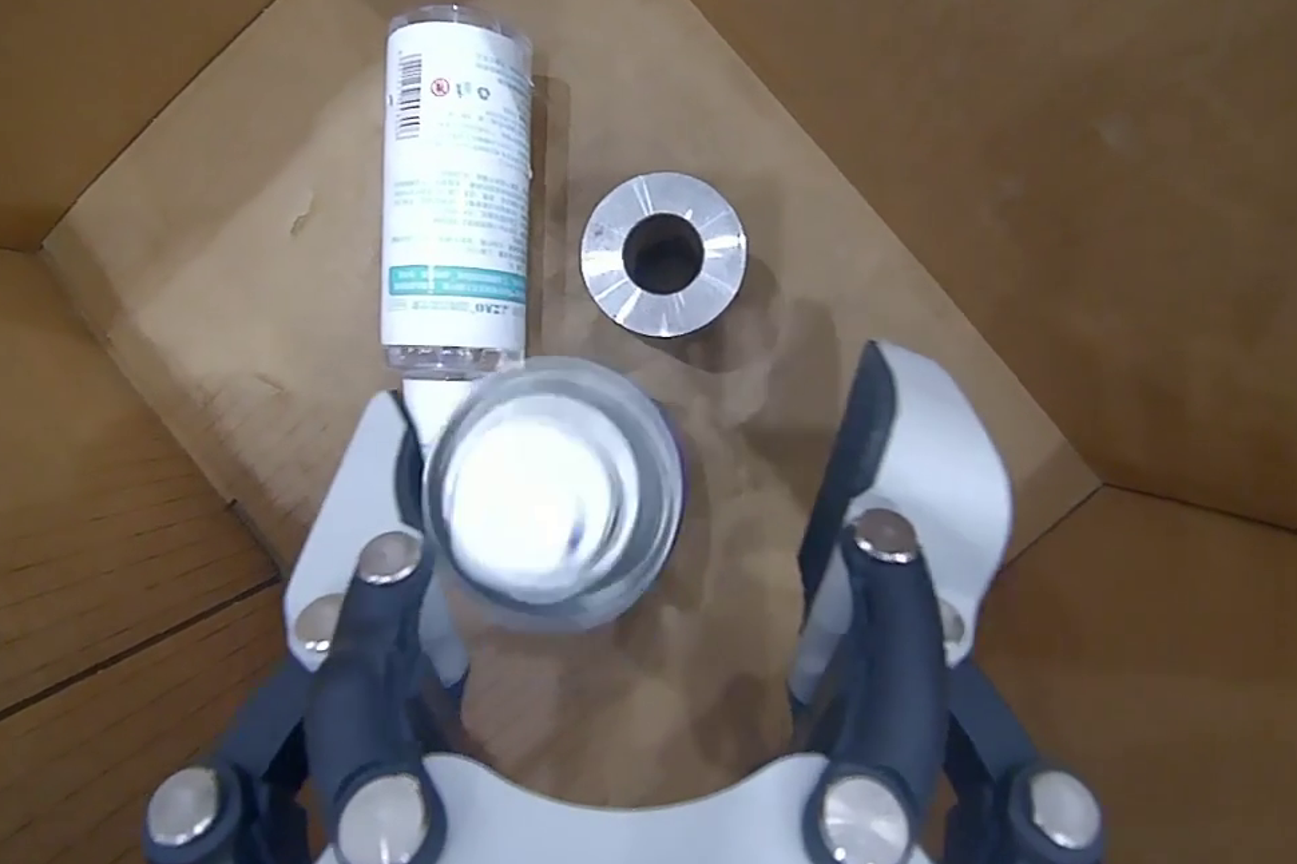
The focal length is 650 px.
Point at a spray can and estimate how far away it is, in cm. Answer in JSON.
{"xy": [457, 74], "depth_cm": 16.8}
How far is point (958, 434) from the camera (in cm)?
8.5
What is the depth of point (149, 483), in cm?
19.6
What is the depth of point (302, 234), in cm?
21.4
